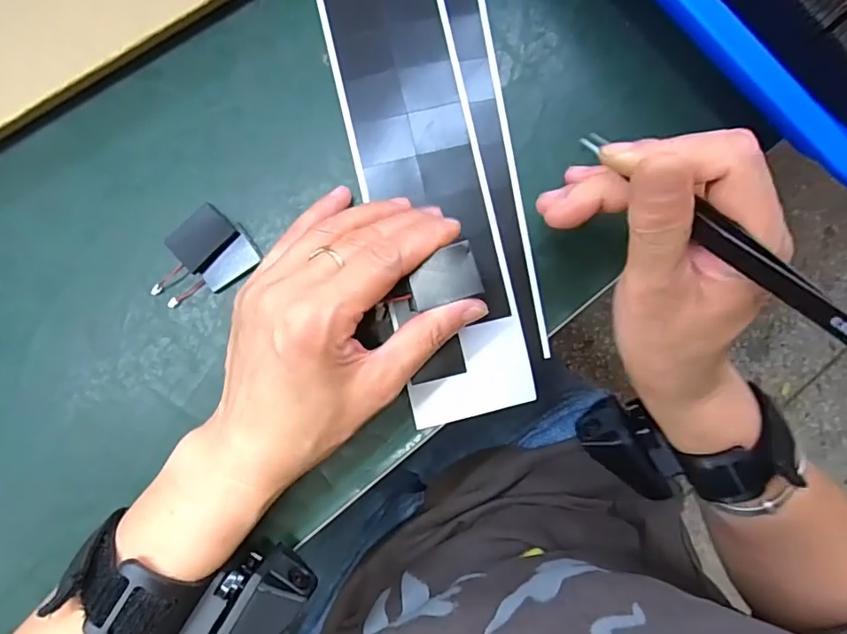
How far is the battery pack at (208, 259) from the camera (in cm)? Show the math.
Edge pixels: (153, 295), (232, 222)
Actual span ~ 5.6 cm
Span in the image = sqrt((232 - 153)**2 + (295 - 222)**2) = 108 px
Focal length ~ 530 px
Distance from the camera = focal length * actual span / span in the image = 530 * 5.6 / 108 = 27.5 cm
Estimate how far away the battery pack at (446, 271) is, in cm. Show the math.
Edge pixels: (409, 287), (477, 268)
Actual span ~ 3.2 cm
Span in the image = sqrt((477 - 409)**2 + (287 - 268)**2) = 71 px
Distance from the camera = focal length * actual span / span in the image = 530 * 3.2 / 71 = 23.9 cm
